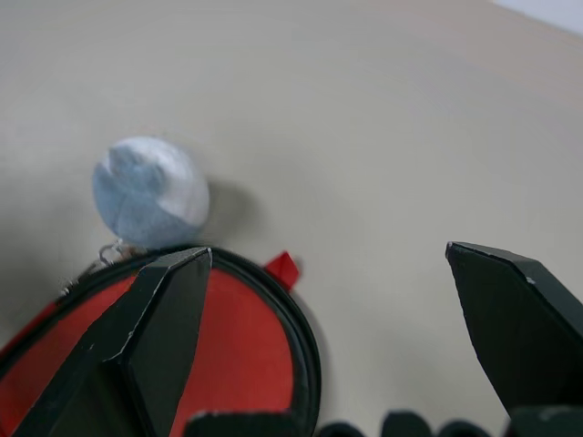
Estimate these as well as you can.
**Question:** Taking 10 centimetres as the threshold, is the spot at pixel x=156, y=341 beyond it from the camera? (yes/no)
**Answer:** No

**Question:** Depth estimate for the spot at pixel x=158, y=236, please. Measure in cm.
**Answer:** 24 centimetres

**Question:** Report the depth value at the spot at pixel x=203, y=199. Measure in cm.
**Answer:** 25 centimetres

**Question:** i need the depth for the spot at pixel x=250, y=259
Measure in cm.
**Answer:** 25 centimetres

